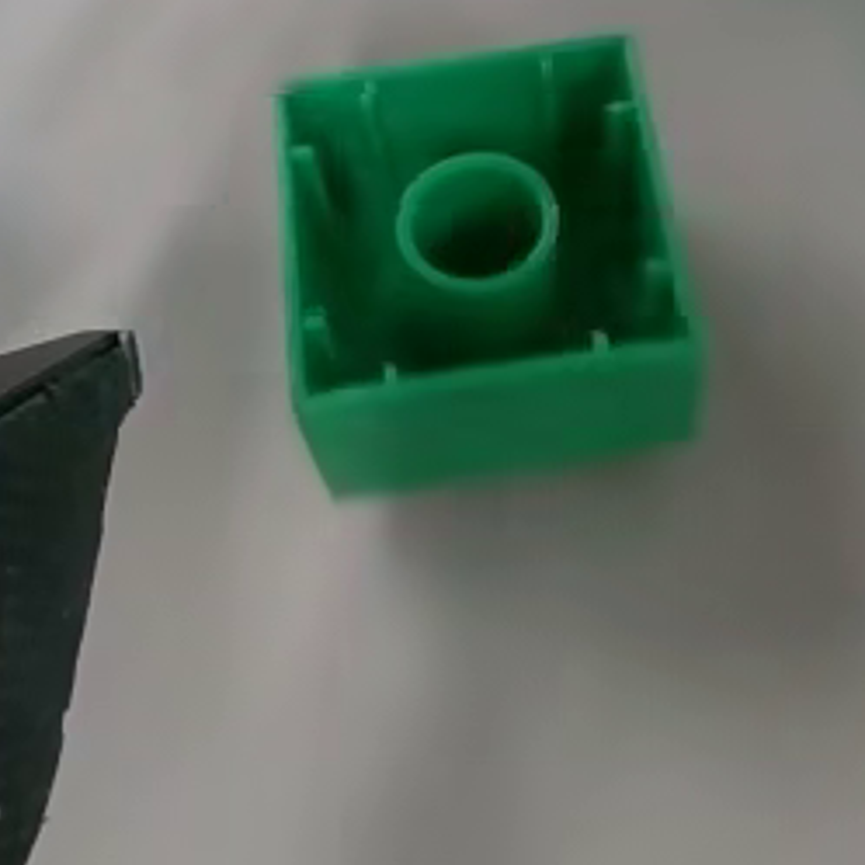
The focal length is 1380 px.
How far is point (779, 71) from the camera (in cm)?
14.3
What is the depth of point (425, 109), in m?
0.120
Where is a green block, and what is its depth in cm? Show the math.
Position in the image: (488, 303)
Edges: (456, 60), (511, 470)
Apparent span = sqrt((511 - 456)**2 + (470 - 60)**2) = 414 px
Real span ~ 3.6 cm
Depth = focal length * real span / apparent span = 1380 * 3.6 / 414 = 12.0 cm
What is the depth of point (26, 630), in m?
0.080
